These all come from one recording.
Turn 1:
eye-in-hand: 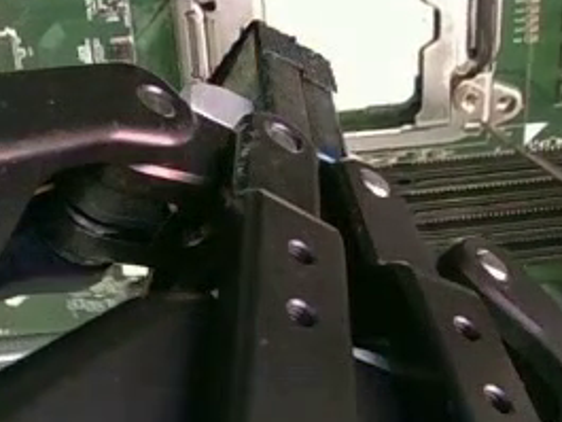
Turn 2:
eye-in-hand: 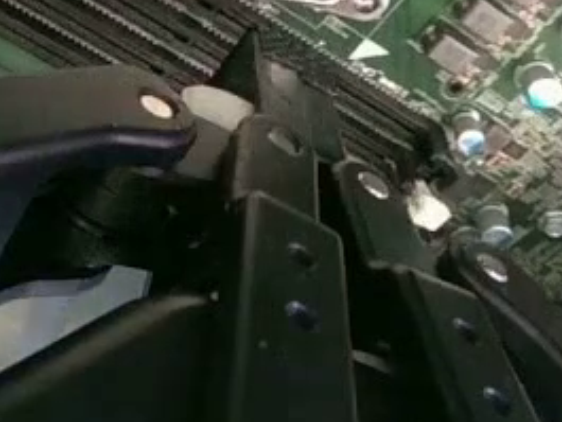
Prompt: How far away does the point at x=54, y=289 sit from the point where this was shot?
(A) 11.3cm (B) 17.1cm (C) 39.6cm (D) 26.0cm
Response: A

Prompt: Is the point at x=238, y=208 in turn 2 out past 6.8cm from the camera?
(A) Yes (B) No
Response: A

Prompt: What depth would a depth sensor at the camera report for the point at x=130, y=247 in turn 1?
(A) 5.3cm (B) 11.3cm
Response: B

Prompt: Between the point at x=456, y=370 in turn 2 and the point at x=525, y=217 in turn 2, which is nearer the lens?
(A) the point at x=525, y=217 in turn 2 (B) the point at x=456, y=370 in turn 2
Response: B

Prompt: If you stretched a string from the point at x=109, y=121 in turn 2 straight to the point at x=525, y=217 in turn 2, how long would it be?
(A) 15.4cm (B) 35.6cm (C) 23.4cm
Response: A

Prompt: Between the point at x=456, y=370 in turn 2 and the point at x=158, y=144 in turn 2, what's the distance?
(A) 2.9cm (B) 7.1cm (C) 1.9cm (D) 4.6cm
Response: D

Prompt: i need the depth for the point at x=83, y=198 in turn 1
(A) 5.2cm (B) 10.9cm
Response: B

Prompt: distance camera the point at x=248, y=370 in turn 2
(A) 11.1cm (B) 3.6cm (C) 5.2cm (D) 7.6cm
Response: D

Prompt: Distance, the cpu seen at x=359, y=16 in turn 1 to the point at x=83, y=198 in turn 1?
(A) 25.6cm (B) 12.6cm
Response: B

